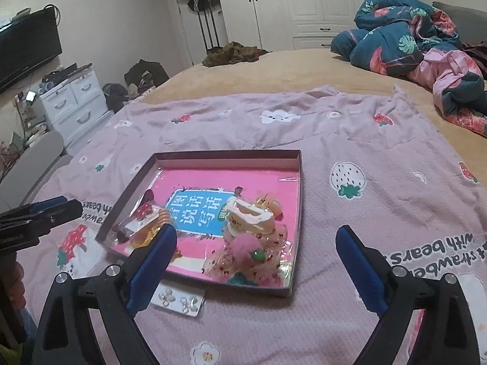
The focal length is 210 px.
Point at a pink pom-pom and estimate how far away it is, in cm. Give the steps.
Location: (245, 242)
Edge pixels: (232, 253), (258, 239)
Apparent size = √((258 - 232)² + (253 - 239)²) = 30 px
Actual size ≈ 3.1 cm
Depth = focal length × actual size / apparent size = 210 × 3.1 / 30 = 21.7 cm
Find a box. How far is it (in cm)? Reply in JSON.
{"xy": [192, 184], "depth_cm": 37.3}
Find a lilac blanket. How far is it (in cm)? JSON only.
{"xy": [417, 205], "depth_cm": 24.2}
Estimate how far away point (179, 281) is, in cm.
23.0
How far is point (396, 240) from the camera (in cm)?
21.8
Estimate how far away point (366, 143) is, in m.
0.37
